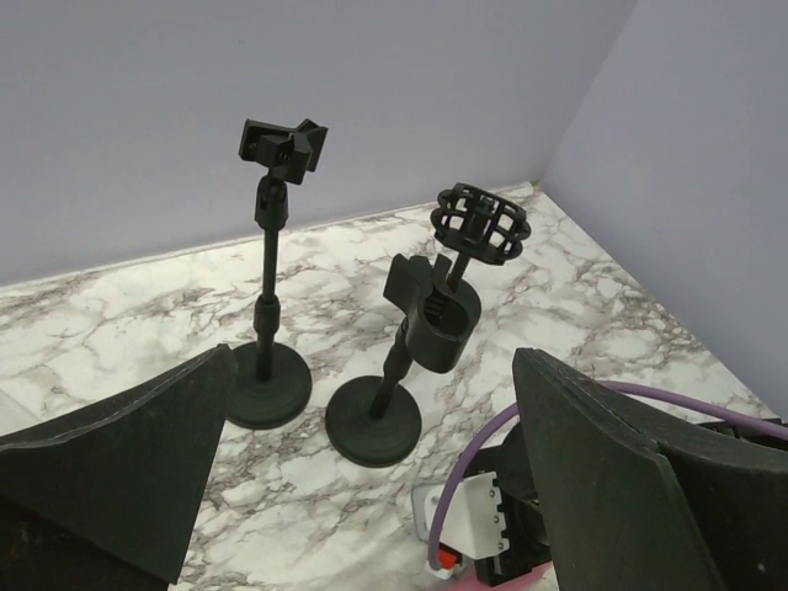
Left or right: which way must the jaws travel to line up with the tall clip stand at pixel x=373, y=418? Looks like left.
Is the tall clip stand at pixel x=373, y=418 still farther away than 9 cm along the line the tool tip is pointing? Yes
